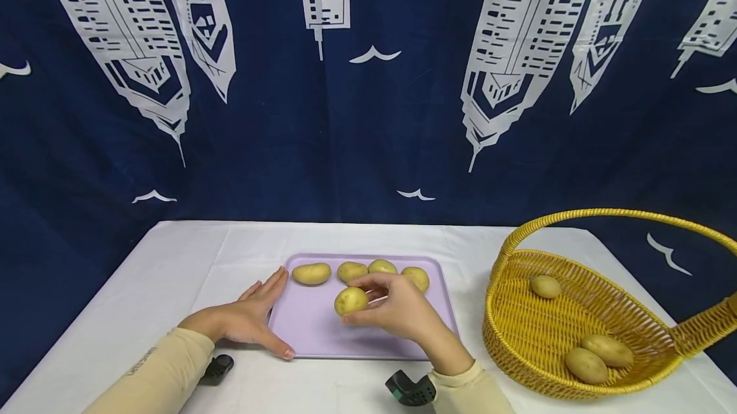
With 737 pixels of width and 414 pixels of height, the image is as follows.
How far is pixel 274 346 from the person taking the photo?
436 mm

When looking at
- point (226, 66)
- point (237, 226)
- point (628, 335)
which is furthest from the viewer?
point (237, 226)

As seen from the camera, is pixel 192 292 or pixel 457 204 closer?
pixel 192 292

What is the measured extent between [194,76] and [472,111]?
45.2 cm

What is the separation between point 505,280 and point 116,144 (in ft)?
2.456

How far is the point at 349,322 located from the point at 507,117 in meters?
0.443

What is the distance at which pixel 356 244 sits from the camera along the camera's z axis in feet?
2.158

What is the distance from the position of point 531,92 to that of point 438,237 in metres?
0.359

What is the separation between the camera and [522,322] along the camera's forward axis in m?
0.518

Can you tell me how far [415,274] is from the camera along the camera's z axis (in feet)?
1.806

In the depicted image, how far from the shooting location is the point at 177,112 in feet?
1.714

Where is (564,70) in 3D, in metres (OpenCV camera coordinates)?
(0.290, -0.224, 0.456)

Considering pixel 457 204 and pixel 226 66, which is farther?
pixel 457 204

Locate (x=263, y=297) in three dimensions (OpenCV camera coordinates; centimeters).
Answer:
(-17.0, 16.2, 49.7)

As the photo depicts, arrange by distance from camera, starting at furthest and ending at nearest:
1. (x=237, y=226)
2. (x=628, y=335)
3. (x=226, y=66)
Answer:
(x=237, y=226), (x=628, y=335), (x=226, y=66)

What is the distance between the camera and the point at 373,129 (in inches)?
21.85

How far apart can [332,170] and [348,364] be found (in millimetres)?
367

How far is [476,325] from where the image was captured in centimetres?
51.4

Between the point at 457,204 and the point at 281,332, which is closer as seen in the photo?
the point at 281,332

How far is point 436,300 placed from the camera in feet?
1.781

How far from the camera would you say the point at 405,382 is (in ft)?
1.176

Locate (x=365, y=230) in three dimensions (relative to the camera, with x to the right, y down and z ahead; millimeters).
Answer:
(-8, 59, 701)

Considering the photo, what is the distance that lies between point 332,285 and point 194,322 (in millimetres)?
236
